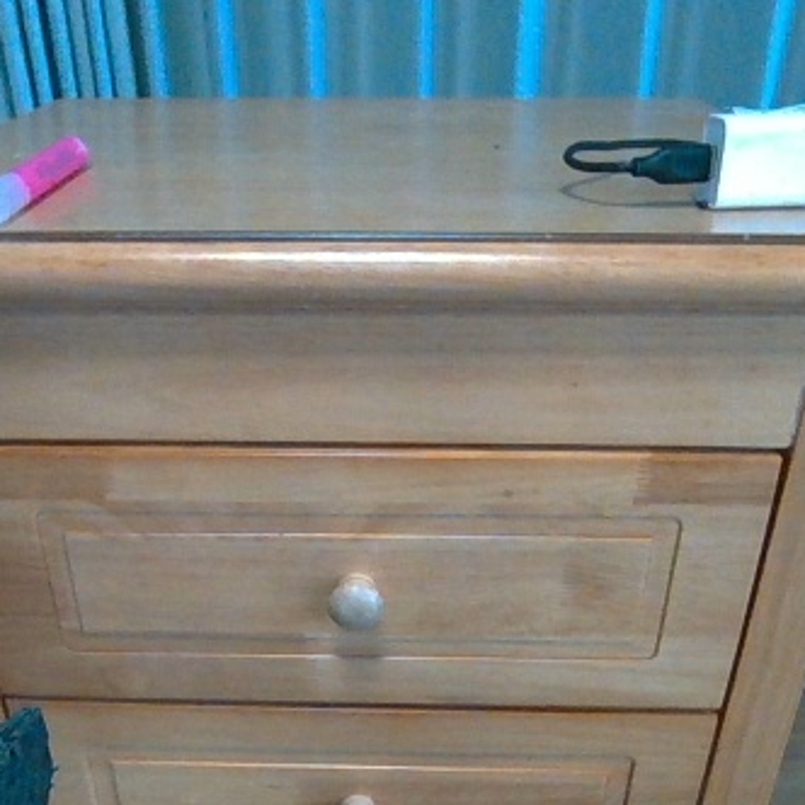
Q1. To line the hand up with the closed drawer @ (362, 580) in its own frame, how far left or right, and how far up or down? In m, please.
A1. Left 0.004 m, then down 0.184 m.

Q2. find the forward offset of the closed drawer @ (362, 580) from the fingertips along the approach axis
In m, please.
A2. Roughly 0.302 m.

